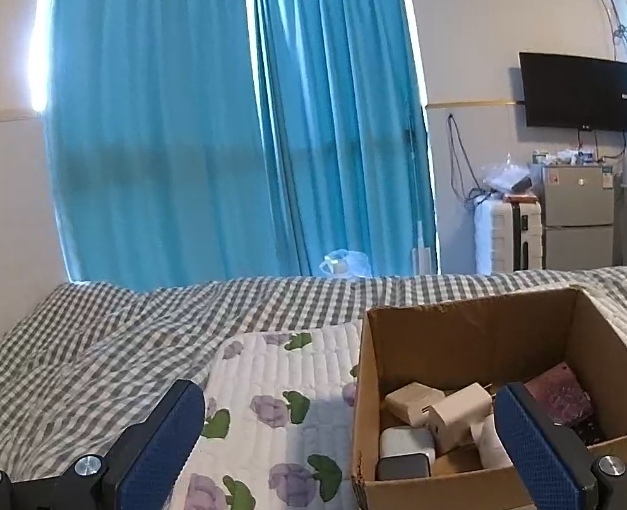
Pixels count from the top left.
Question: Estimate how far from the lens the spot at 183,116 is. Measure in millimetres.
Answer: 1418 mm.

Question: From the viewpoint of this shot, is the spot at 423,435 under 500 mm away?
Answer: yes

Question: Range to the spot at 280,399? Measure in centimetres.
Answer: Its depth is about 38.0 cm.

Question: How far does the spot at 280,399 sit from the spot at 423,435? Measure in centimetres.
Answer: Straight line: 15.2 cm.

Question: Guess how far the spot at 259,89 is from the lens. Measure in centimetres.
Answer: About 217.4 cm from the camera.

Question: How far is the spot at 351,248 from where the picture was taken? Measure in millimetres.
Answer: 2344 mm.

